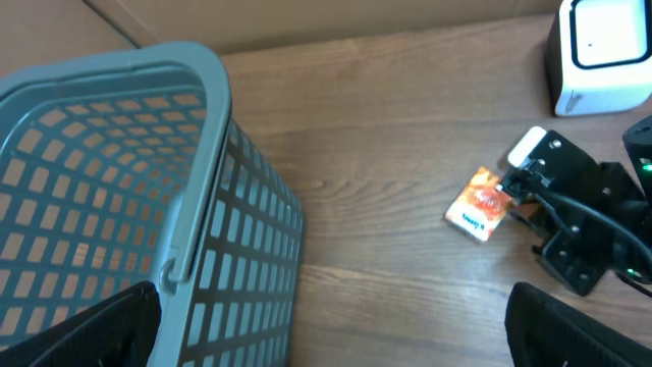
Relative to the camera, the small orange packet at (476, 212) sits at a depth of 38.5 centimeters.
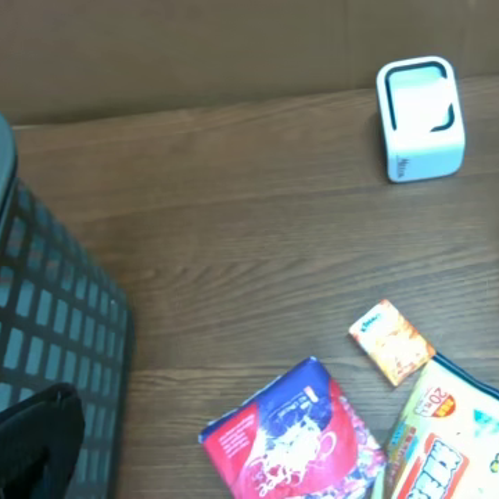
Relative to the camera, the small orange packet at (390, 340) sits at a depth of 45.6 centimeters.
